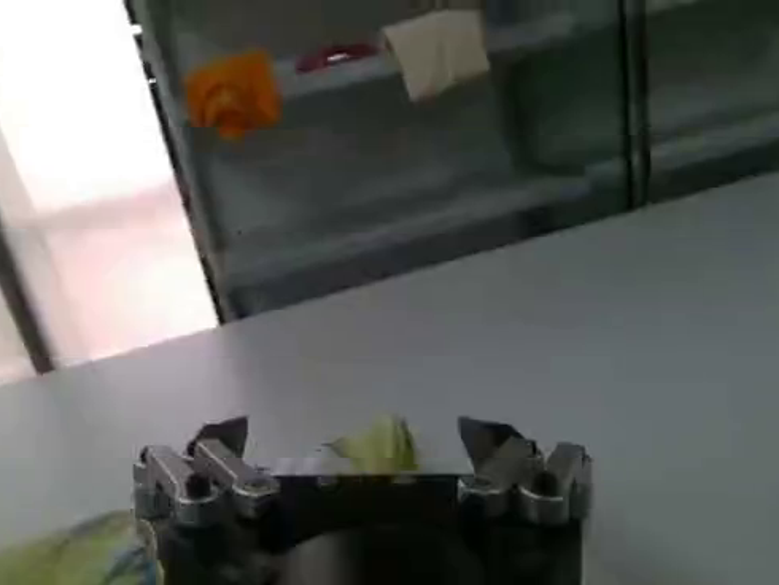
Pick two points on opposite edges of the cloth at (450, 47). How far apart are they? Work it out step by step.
Actual size ≈ 19.5 cm
Edges: (400, 64), (484, 36)
Size in the image = √((484 − 400)² + (64 − 36)²) = 89 px
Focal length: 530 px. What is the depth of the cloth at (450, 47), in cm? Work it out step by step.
Distance = focal length × actual size / size in the image = 530 × 19.5 / 89 = 116.1 cm
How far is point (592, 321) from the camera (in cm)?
42.5
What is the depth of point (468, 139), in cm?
151.7
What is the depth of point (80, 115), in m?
1.539
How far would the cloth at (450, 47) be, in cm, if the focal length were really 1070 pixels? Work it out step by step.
Distance = focal length × actual size / size in the image = 1070 × 19.5 / 89 = 234.4 cm
